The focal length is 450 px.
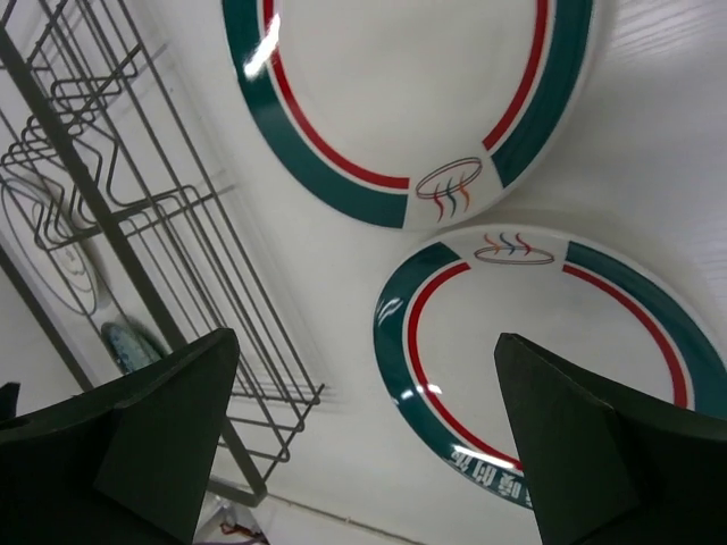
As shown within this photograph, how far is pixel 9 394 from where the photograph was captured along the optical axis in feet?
1.862

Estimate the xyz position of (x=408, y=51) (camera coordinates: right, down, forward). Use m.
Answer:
(0.018, -0.113, 0.222)

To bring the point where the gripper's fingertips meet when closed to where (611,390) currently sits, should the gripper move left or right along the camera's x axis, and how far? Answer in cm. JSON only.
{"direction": "right", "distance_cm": 5.3}

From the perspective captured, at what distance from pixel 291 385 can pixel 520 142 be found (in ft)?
1.058

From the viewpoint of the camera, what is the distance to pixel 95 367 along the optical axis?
0.792m

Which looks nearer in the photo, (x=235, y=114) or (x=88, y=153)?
(x=235, y=114)

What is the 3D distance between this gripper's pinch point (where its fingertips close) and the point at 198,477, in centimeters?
6.2

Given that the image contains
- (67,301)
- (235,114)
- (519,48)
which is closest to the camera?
(519,48)

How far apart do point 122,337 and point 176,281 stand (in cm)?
23.4

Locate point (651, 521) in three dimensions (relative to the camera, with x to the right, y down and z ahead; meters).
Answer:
(0.043, 0.038, 0.068)

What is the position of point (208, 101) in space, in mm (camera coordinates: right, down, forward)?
(-117, -126, 318)

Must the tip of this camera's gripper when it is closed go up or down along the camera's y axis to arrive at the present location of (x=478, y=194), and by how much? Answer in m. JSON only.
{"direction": "up", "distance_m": 0.062}

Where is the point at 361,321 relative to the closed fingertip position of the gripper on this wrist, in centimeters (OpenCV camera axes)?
(-0.5, 1.1, 18.4)

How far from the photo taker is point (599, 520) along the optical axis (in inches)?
3.27

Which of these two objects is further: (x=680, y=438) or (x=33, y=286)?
(x=33, y=286)

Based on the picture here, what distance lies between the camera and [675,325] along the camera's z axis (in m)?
0.193

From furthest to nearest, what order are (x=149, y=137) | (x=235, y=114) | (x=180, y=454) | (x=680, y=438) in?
(x=149, y=137) → (x=235, y=114) → (x=180, y=454) → (x=680, y=438)

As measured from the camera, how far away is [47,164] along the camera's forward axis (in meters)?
0.515

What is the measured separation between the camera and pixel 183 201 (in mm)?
394

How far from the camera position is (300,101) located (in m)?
0.270

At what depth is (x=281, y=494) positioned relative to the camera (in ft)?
1.901

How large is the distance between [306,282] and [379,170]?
0.124m

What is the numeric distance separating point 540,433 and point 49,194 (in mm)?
634

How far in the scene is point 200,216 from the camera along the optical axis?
0.390 meters

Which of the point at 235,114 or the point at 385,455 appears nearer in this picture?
the point at 235,114

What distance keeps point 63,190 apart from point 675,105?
1.945ft

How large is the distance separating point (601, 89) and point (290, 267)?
9.52 inches
